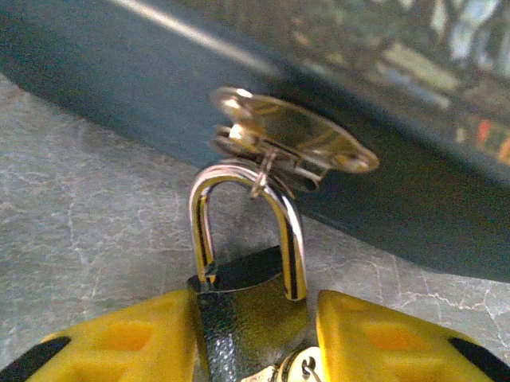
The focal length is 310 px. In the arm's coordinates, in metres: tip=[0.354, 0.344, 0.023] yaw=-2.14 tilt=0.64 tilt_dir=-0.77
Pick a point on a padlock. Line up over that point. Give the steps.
Padlock: at (249, 302)
Going straight down, the gripper lands at: (259, 305)
Error right in the picture ≈ -0.005 m
Error up in the picture ≈ 0.004 m
Picture right, in the arm's axes = (cos(yaw), sin(yaw)) = (cos(-2.14), sin(-2.14)) = (-0.539, -0.842)
Picture up, in the arm's axes = (-sin(yaw), cos(yaw)) = (0.842, -0.539)
Move = error right × picture right + error up × picture up = -0.005 × (-0.539, -0.842) + 0.004 × (0.842, -0.539) = (0.006, 0.002) m
Goal = tip + move = (0.354, 0.344) + (0.006, 0.002) = (0.360, 0.346) m
Distance to move = √(0.006² + 0.002²) = 0.006 m
Already lined up (within 0.02 m)? 0.006 < 0.02, so yes
